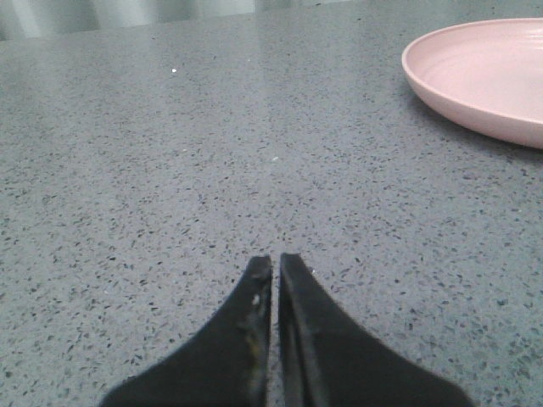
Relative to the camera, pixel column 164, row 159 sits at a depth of 0.273 meters.
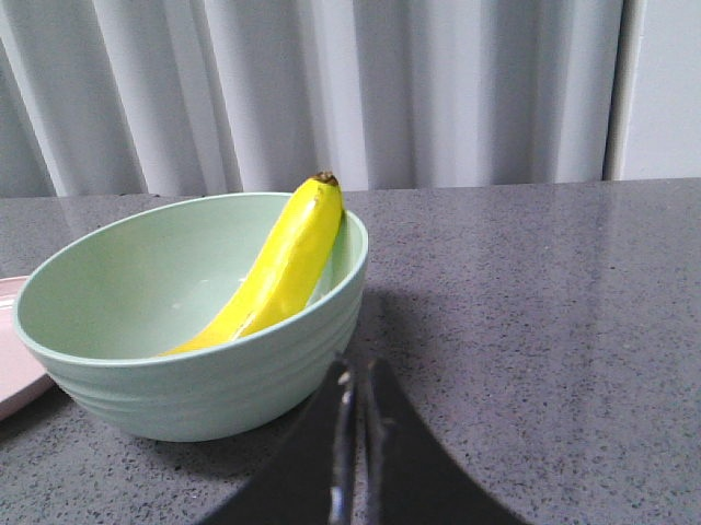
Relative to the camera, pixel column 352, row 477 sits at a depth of 0.089 meters.
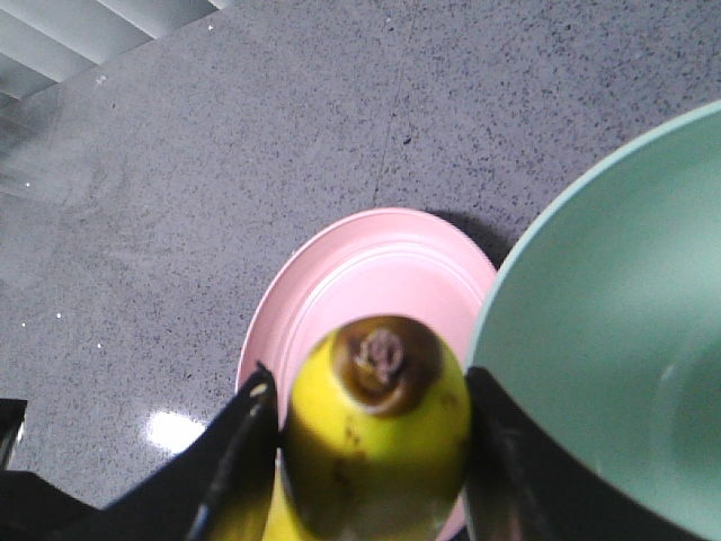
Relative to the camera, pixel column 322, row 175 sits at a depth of 0.425 meters.
